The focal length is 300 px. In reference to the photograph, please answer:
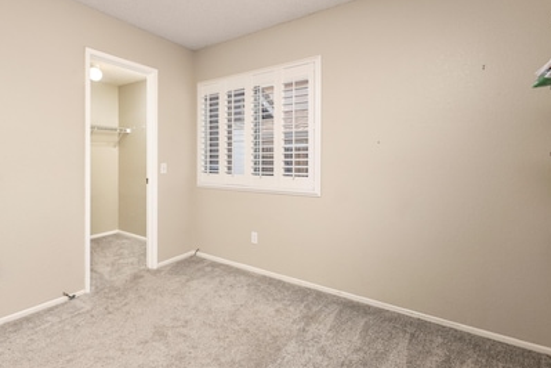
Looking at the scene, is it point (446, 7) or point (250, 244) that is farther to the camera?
point (250, 244)

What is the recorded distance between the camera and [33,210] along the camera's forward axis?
236 cm

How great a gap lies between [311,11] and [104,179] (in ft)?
13.4

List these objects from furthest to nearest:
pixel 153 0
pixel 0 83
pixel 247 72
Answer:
pixel 247 72
pixel 153 0
pixel 0 83

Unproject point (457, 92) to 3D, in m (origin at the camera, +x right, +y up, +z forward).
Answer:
(1.34, 0.70, 2.22)

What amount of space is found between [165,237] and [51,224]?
1213 mm

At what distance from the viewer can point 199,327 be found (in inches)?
90.6

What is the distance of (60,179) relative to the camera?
98.7 inches

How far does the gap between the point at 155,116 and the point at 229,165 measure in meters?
1.02

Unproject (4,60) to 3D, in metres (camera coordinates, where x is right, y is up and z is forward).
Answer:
(-2.09, 0.96, 2.08)

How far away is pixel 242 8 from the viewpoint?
2.66 metres

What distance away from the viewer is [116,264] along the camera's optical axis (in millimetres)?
3499

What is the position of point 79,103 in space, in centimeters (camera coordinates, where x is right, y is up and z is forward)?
(-182, 75, 256)

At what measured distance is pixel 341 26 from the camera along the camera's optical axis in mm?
2646

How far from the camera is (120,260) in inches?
144

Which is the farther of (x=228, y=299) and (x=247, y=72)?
(x=247, y=72)

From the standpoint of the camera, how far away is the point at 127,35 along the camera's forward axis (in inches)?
114

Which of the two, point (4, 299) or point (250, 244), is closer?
point (4, 299)

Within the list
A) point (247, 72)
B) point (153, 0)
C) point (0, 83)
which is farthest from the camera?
point (247, 72)

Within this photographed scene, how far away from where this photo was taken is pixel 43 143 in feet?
7.76

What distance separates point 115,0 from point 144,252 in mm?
2999

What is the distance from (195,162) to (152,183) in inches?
26.3

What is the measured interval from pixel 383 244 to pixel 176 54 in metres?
3.11
